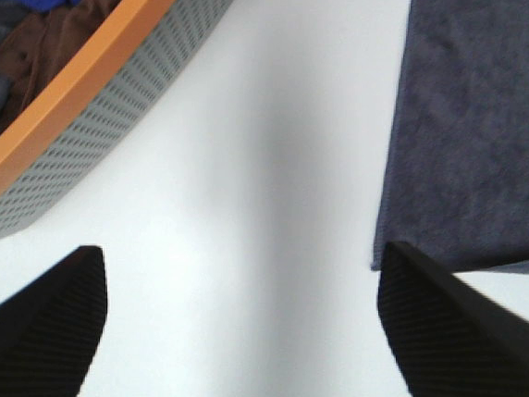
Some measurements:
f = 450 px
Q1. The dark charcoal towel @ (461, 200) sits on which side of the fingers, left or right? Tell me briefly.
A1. Compared with the jaws, the dark charcoal towel @ (461, 200) is off to the right.

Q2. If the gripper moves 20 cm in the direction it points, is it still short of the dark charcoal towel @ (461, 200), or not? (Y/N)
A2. Y

